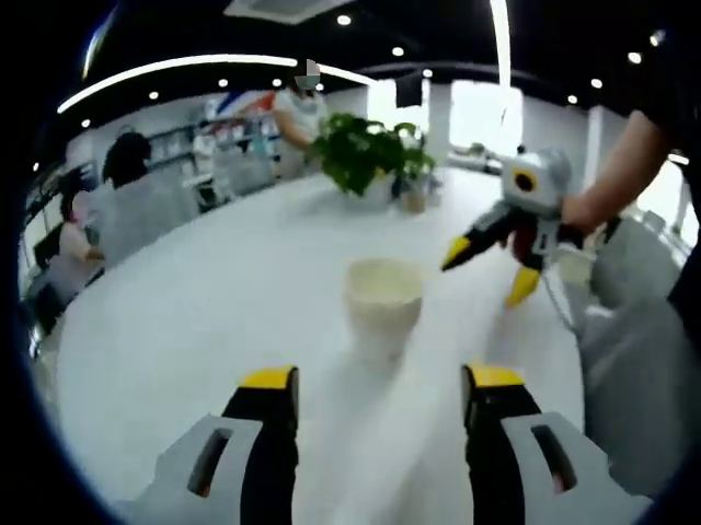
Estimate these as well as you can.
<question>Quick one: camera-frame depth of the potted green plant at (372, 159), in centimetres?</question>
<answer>58.8 cm, roughly.</answer>
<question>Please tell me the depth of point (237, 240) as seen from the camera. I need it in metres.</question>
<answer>About 0.538 m.</answer>
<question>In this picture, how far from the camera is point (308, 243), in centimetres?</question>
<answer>About 51.2 cm.</answer>
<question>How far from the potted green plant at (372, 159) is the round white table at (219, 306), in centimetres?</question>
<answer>approx 51.6 cm</answer>
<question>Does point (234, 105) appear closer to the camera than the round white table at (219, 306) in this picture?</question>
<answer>Nope</answer>
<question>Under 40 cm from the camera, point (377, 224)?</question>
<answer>Nope</answer>
